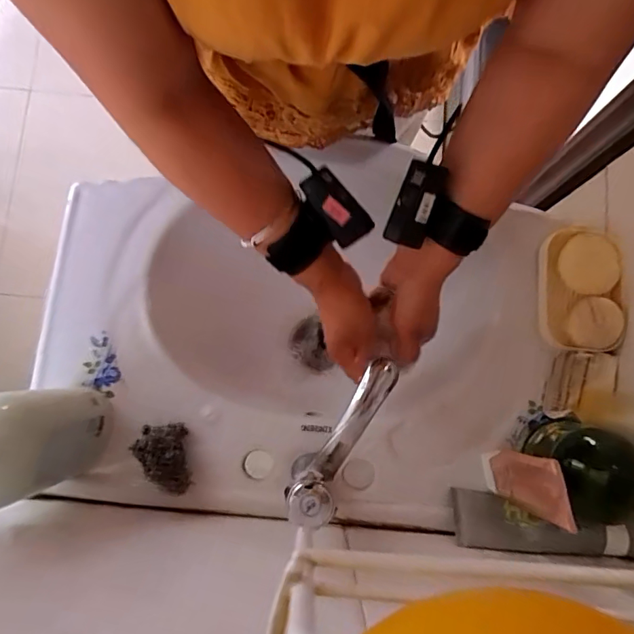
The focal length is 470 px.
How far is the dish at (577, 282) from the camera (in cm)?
50.1
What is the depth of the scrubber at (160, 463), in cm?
47.0
